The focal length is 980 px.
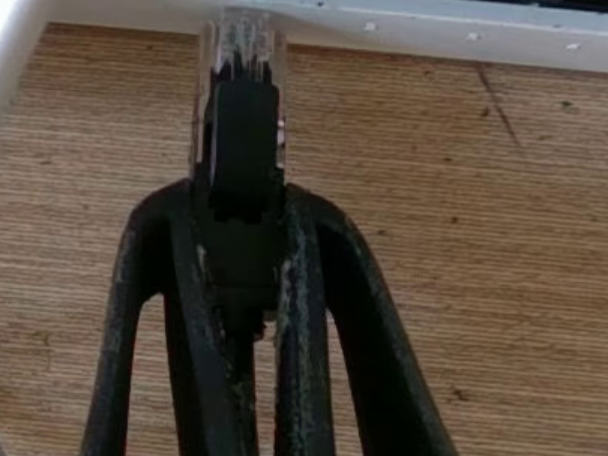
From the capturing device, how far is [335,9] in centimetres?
13.3

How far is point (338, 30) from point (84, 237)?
0.047 metres

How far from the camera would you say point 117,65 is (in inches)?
5.75

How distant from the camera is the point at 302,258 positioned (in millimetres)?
112

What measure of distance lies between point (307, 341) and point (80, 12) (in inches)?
2.63

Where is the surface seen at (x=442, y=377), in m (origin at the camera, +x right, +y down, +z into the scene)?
(0.019, 0.021, 0.142)

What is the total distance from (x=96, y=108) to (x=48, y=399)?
0.044m

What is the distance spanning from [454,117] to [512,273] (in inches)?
0.96

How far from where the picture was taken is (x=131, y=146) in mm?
144

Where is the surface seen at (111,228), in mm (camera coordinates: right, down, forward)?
(-28, 0, 141)

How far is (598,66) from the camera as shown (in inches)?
5.81

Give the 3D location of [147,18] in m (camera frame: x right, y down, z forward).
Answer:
(-0.023, -0.030, 0.141)

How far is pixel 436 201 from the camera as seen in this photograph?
0.481 feet

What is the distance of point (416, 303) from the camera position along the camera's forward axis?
0.471 ft

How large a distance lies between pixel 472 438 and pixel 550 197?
0.120 ft

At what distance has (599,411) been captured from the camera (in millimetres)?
144

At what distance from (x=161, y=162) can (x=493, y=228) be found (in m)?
0.049

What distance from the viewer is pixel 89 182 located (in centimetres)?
14.2
